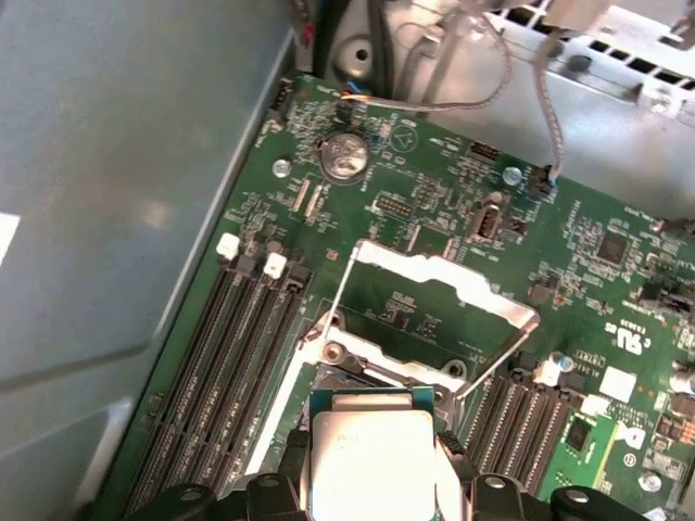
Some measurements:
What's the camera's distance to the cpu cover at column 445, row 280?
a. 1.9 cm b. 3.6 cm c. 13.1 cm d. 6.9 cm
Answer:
c. 13.1 cm
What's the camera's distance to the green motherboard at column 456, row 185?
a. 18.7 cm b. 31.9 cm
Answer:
a. 18.7 cm
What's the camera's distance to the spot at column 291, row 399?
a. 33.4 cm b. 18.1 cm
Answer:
b. 18.1 cm
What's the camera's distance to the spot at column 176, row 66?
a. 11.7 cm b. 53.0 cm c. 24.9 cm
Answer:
a. 11.7 cm
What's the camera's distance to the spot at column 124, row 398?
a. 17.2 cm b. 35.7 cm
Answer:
a. 17.2 cm
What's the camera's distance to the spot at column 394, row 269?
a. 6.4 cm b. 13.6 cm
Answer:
b. 13.6 cm
